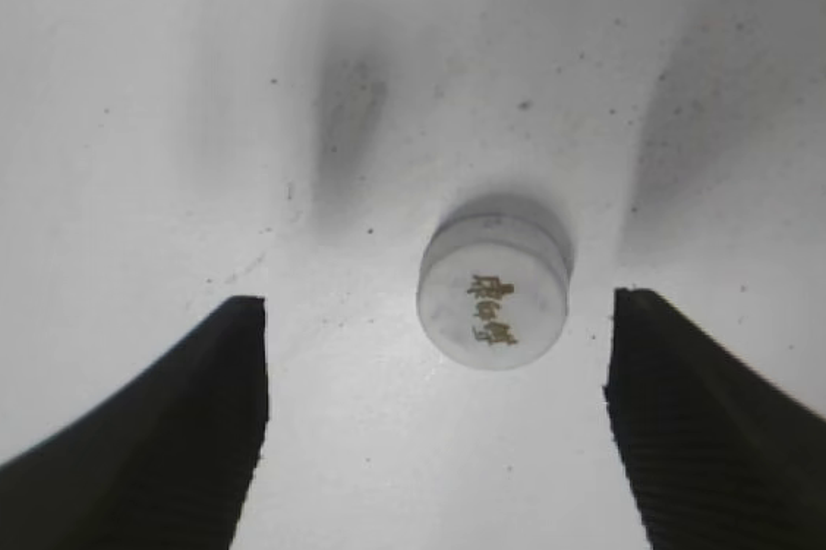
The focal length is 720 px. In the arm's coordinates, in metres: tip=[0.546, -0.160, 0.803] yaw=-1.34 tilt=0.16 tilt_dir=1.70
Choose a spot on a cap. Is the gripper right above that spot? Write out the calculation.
Cap: at (495, 290)
Where the gripper would land: (451, 298)
Offset right in the picture ~ 0.009 m
Offset up in the picture ~ 0.002 m
Picture right, in the arm's axes = (cos(yaw), sin(yaw)) = (cos(-1.34), sin(-1.34)) = (0.229, -0.973)
Picture up, in the arm's axes = (-sin(yaw), cos(yaw)) = (0.973, 0.229)
Move = offset right * picture right + offset up * picture up = 0.009 * (0.229, -0.973) + 0.002 * (0.973, 0.229) = (0.004, -0.008) m
Goal = tip + move = (0.546, -0.160) + (0.004, -0.008) = (0.550, -0.168) m
Distance to move = sqrt(0.004**2 + (-0.008)**2) = 0.009 m
Lined up (within 0.02 m)? 0.009 < 0.02, so yes
